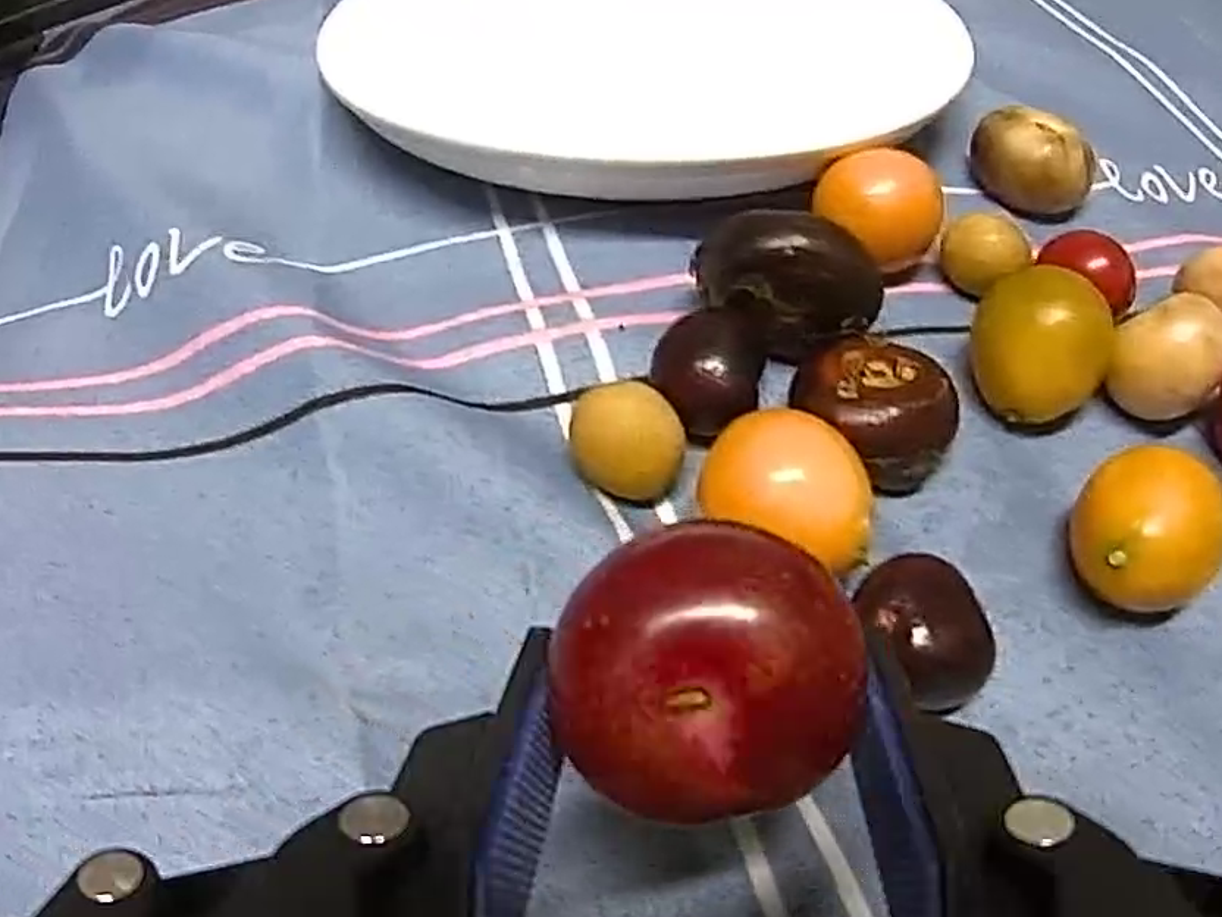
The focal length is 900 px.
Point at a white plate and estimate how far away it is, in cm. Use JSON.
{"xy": [567, 53], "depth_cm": 35.4}
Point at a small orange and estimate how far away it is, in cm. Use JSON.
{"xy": [779, 472], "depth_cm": 18.0}
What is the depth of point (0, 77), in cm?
33.8
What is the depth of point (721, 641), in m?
0.096
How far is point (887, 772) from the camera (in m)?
0.090
